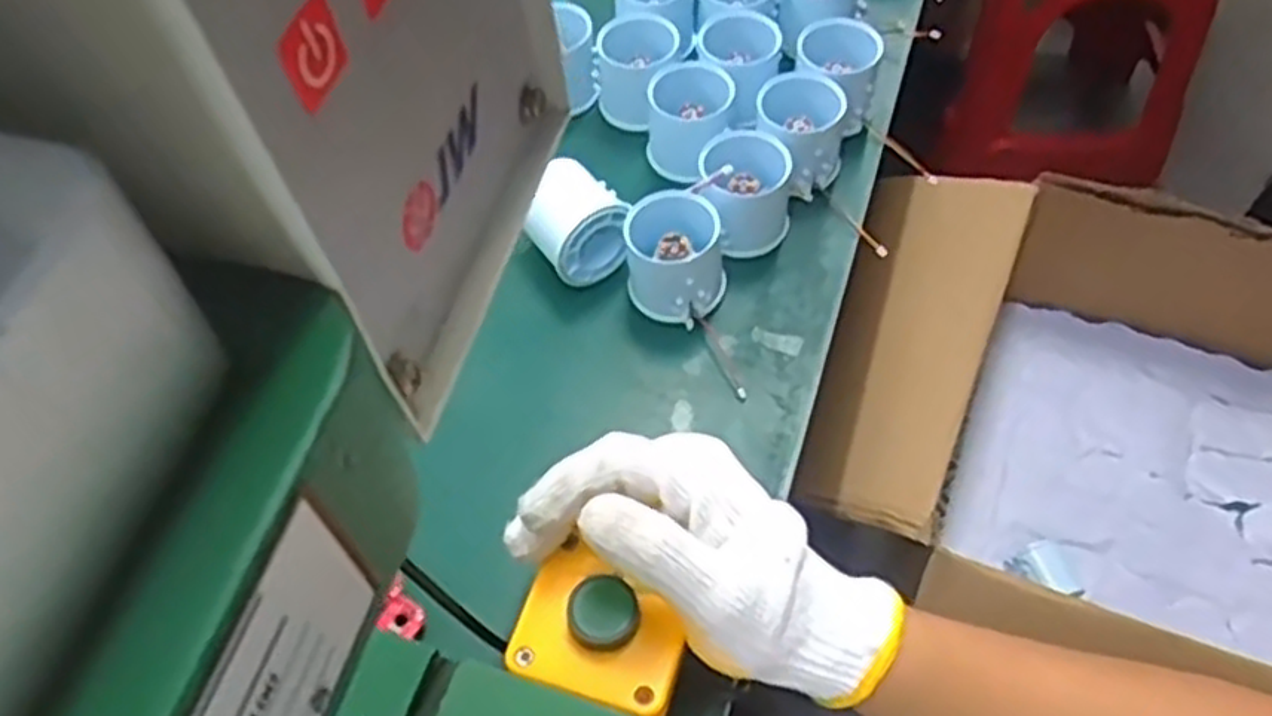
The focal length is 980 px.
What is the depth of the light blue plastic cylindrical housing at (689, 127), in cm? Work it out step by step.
Edge pixels: (689, 60), (689, 184)
Real span ~ 7.5 cm
Apparent span = 184 - 60 = 124 px
Depth = focal length * real span / apparent span = 980 * 7.5 / 124 = 59.3 cm
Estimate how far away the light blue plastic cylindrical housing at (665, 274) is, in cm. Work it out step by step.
Edge pixels: (673, 189), (673, 325)
Real span ~ 7.5 cm
Apparent span = 325 - 189 = 136 px
Depth = focal length * real span / apparent span = 980 * 7.5 / 136 = 54.0 cm
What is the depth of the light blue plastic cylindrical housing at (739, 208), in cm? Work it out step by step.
Edge pixels: (745, 129), (745, 258)
Real span ~ 7.4 cm
Apparent span = 258 - 129 = 129 px
Depth = focal length * real span / apparent span = 980 * 7.4 / 129 = 56.2 cm
